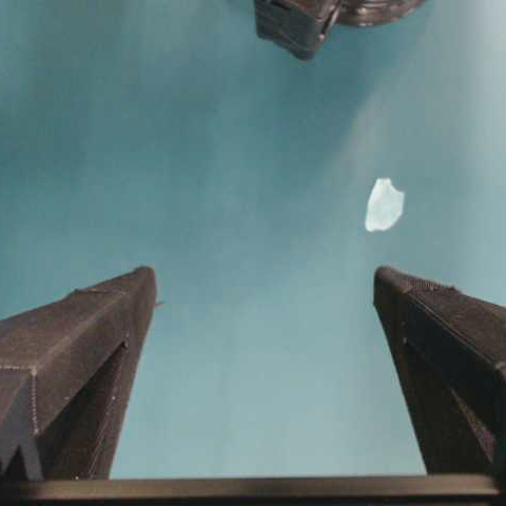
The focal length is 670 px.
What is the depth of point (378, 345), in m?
0.230
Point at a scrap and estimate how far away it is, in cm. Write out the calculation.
Position in the image: (383, 202)
Opposite edges: (382, 231), (388, 178)
Size in pixels = √((388 - 382)² + (231 - 178)²) = 53 px
Actual size ≈ 1.9 cm
Depth = focal length × actual size / size in pixels = 670 × 1.9 / 53 = 24.0 cm
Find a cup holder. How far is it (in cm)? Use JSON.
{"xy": [315, 16], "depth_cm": 17.2}
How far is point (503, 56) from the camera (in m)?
0.237
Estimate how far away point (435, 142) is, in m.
0.235
